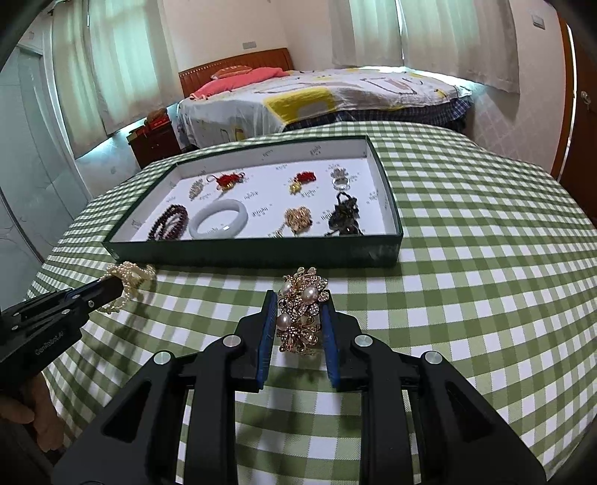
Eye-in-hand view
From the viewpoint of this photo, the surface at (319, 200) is 0.252 m away.
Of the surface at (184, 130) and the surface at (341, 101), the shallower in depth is the surface at (341, 101).
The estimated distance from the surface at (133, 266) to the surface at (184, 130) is 2.208 m.
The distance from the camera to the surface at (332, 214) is 0.218 m.
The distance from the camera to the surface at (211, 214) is 0.266 m.
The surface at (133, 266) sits 0.169 m from the camera.
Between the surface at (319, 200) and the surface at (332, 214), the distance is 0.040 m.
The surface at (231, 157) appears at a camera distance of 0.345 m.
